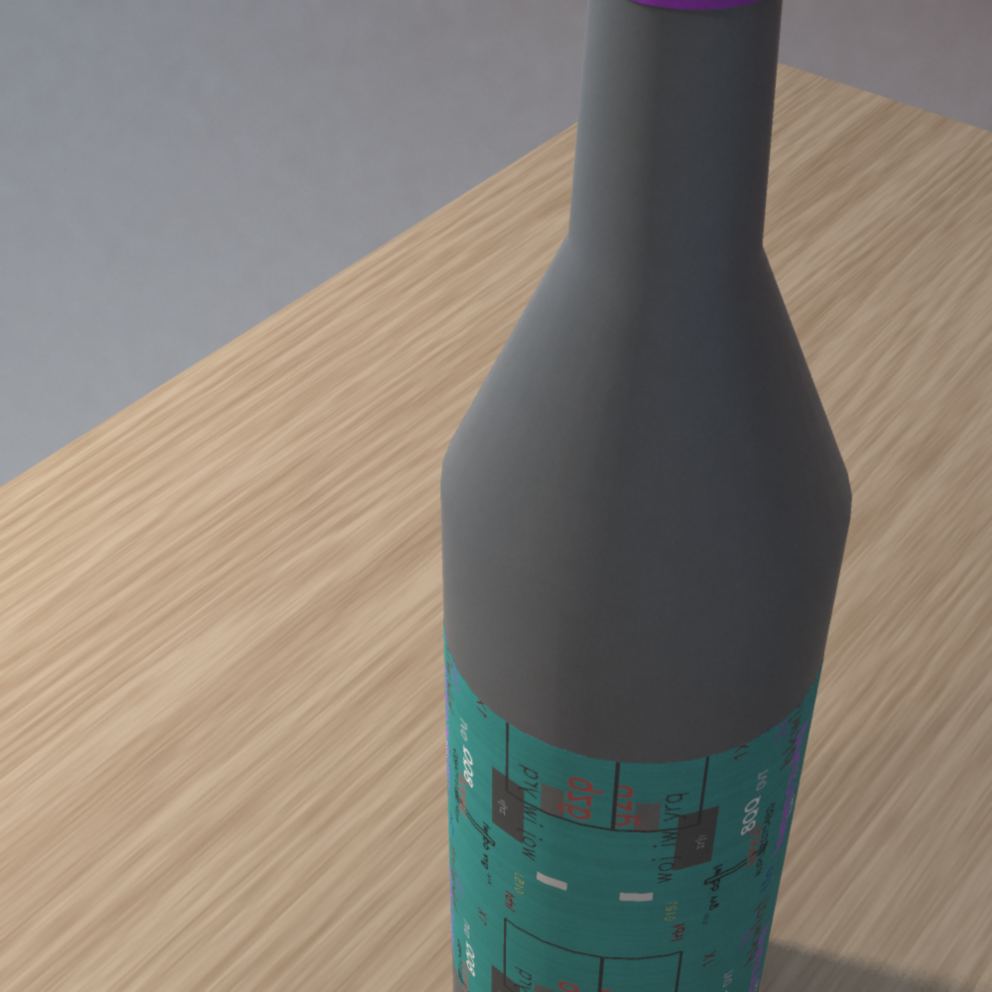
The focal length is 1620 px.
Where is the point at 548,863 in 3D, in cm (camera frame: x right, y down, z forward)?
(1.0, 7.3, 32.2)

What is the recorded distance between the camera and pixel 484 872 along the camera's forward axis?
341mm

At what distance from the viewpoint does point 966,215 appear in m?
0.729

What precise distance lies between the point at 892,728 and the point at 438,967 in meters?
0.161

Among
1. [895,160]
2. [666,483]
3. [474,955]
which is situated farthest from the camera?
[895,160]

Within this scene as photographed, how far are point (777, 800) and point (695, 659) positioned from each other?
0.059 meters

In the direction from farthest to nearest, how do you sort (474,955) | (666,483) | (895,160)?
(895,160)
(474,955)
(666,483)

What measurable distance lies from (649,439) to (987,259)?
48.7 centimetres

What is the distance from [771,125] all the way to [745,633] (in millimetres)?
86

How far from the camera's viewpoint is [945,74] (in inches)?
113.96

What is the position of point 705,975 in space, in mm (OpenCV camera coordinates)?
(45, 103, 348)

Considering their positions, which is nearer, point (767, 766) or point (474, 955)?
point (767, 766)

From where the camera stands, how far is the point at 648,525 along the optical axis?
267 mm

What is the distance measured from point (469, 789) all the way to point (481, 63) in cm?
272.4

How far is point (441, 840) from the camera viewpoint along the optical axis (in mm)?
467

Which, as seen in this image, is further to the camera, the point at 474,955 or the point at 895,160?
the point at 895,160

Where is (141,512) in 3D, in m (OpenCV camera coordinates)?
(-0.126, 0.006, 0.575)

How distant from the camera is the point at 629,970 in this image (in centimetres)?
33.9

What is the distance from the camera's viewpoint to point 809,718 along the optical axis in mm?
322

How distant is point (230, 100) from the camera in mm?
2811

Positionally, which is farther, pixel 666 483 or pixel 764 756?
pixel 764 756

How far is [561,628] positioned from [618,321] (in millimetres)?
55

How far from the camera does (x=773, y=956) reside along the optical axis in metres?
0.438
